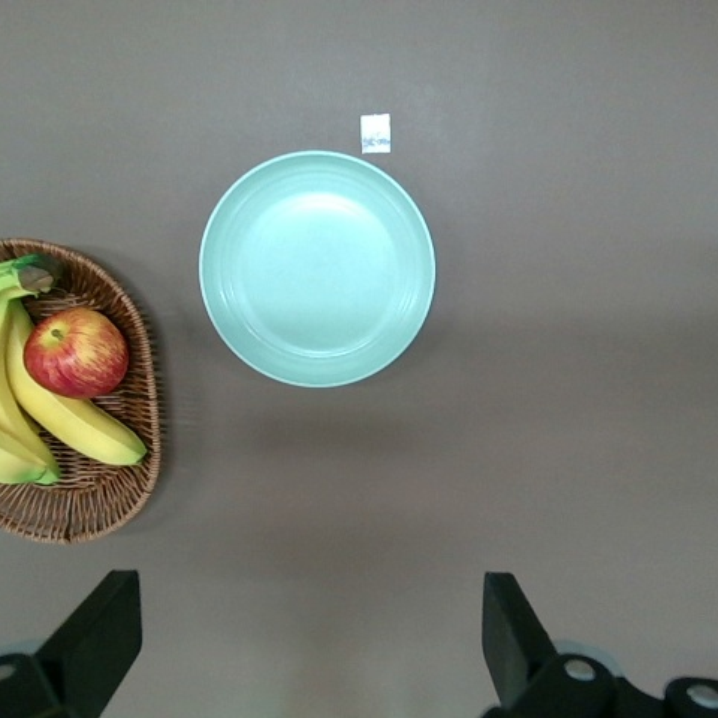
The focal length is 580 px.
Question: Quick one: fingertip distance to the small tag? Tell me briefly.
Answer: Approximately 41.2 cm.

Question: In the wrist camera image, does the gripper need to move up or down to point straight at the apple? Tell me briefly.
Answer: Direction: up.

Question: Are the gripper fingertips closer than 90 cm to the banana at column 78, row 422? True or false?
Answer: True

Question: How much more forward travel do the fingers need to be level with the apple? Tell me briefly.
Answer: 29.1 cm in the pointing direction.

